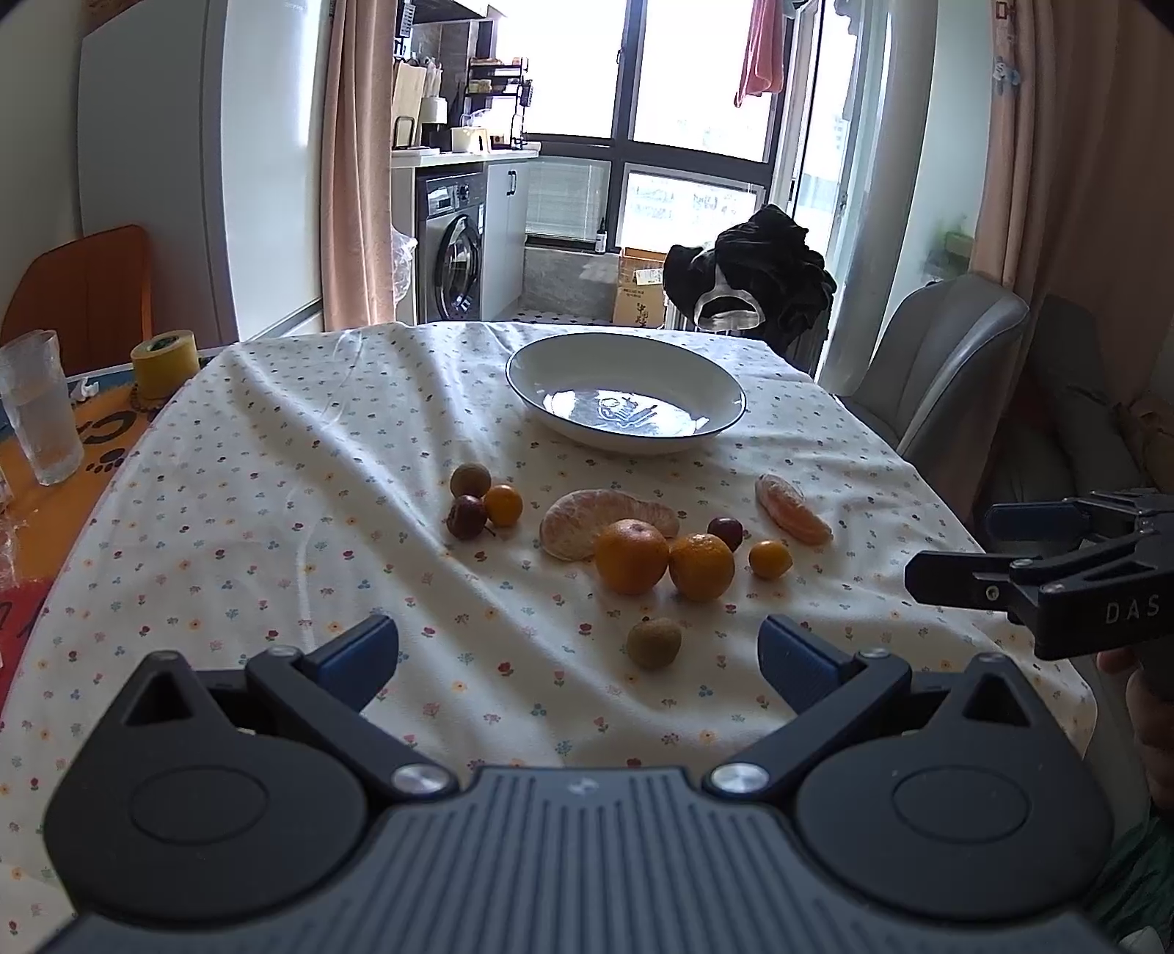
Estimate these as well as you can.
Locate the yellow tape roll in 3D relative to the camera. Output x, y, z in mm, where the axes are x right, y up, z backward.
(-439, 134, -445)
